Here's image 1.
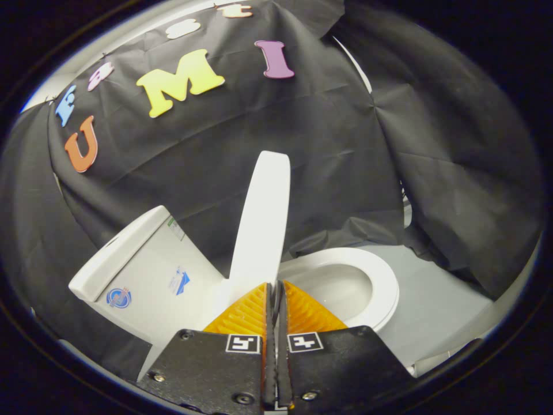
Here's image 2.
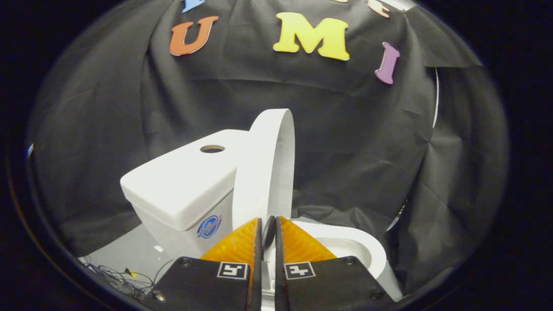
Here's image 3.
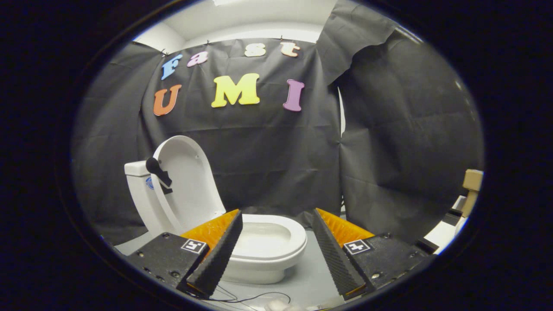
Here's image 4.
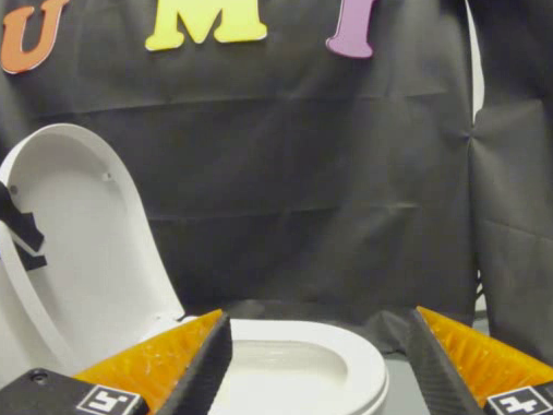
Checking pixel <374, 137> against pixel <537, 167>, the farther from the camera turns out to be pixel <374, 137>.
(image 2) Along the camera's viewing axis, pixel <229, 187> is 213 millimeters out.
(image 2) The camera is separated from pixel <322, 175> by 966 millimeters.
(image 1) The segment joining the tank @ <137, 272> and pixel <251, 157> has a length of 716 millimeters.
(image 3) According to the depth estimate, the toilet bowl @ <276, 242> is 473 millimeters from the camera.
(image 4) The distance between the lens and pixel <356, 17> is 893 millimeters.
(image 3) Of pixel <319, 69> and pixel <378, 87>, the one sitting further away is pixel <319, 69>.
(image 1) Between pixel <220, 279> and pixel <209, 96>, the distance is 852 millimeters.
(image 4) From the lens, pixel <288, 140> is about 1022 millimeters away.
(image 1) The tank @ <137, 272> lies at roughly 260 millimeters from the camera.
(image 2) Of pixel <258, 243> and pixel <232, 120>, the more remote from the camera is pixel <232, 120>.
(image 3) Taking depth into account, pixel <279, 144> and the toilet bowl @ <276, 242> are 770 millimeters apart.
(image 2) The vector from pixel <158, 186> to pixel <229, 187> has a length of 98 millimeters.
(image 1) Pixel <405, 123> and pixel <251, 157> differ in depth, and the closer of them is pixel <405, 123>.
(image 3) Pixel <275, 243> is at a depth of 470 millimeters.
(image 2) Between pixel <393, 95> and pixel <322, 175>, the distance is 716 millimeters.
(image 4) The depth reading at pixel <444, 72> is 846 millimeters.
